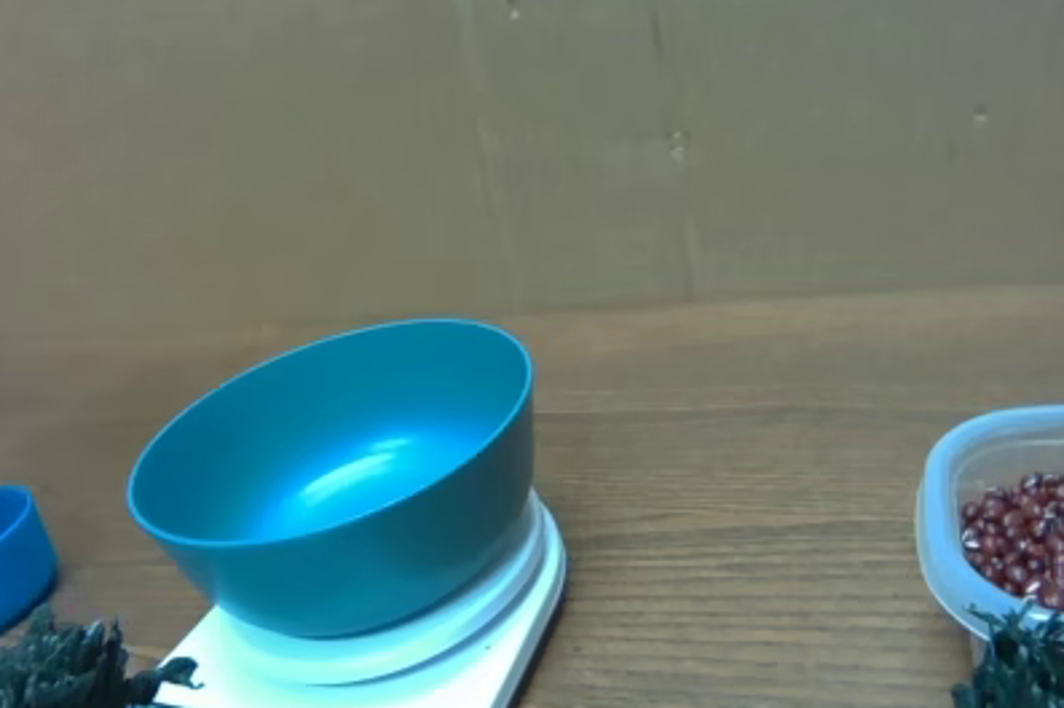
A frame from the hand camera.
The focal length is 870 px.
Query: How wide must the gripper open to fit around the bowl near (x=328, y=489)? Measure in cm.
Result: 13.4 cm.
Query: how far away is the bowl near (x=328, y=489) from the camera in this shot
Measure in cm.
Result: 41.9 cm.
